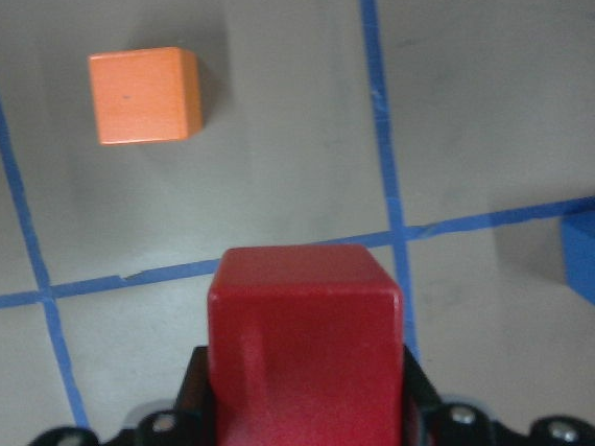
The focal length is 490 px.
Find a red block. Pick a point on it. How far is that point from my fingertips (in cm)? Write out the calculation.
Where the fingertips would meet: at (298, 370), depth ≈ 16.0 cm
Red block: at (306, 318), depth ≈ 12.8 cm
Forward = object depth − fingertip depth = 12.8 − 16.0 = -3.2 cm
Right of the fingertips ≈ 0.0 cm
Down from the fingertips ≈ -2.5 cm
Total distance = √(forward² + right² + down²) = √((-3.2)² + 0.0² + (-2.5)²) = 4.1 cm
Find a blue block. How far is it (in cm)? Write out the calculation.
Location: (577, 229)
Edges: (578, 214), (578, 292)
Span in the image = 292 − 214 = 78 px
Actual span ≈ 5.0 cm
Distance from the camera = focal length × actual span / span in the image = 490 × 5.0 / 78 = 31.4 cm
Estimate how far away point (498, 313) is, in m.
0.329
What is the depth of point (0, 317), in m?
0.348
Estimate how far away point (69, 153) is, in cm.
31.9
